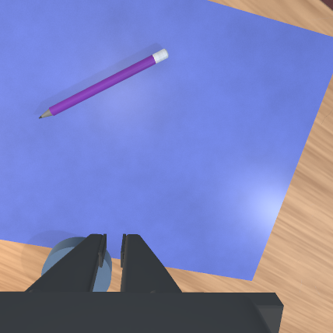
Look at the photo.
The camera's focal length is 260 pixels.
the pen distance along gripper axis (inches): 5
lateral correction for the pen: left
